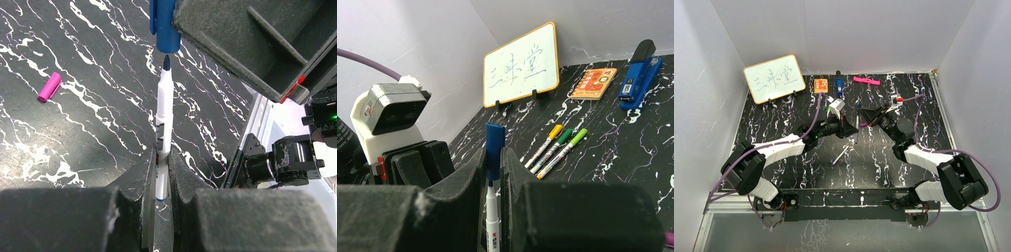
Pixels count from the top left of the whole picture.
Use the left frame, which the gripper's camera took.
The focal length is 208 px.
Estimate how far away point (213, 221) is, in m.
0.031
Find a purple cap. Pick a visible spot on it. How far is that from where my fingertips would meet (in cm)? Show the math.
Where the fingertips would meet: pixel (162, 153), depth ≈ 14.9 cm
Purple cap: pixel (49, 86), depth ≈ 26.3 cm
Forward = object depth - fingertip depth = 26.3 - 14.9 = 11.4 cm
Right of the fingertips ≈ -14.6 cm
Down from the fingertips ≈ -7.1 cm
Total distance = sqrt(forward^2 + right^2 + down^2) = sqrt(11.4^2 + (-14.6)^2 + (-7.1)^2) = 19.8 cm
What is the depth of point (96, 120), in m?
0.298
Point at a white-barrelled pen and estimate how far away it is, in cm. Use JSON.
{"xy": [164, 112], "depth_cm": 11.6}
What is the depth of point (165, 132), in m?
0.127
